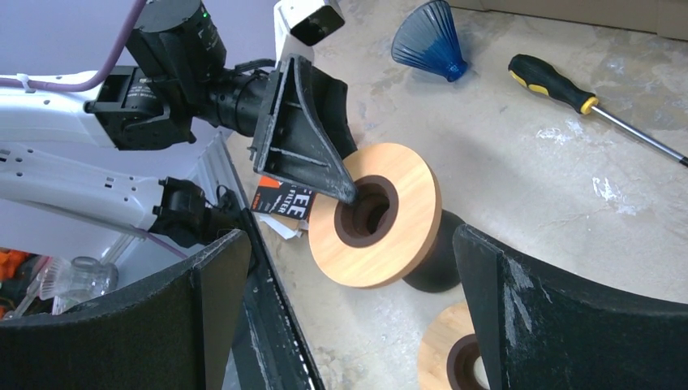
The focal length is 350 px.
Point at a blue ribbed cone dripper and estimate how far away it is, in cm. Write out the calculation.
Location: (426, 49)
Endpoints: (392, 56), (457, 36)
Span in pixels = sqrt((457 - 392)**2 + (56 - 36)**2) = 68 px
Actual span ~ 8.5 cm
Depth = focal length * actual span / span in pixels = 350 * 8.5 / 68 = 43.8 cm
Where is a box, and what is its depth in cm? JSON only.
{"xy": [658, 16], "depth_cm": 30.9}
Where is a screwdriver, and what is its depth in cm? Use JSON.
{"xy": [536, 75], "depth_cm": 36.6}
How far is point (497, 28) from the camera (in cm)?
45.0
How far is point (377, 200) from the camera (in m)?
0.288
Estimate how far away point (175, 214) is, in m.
0.503
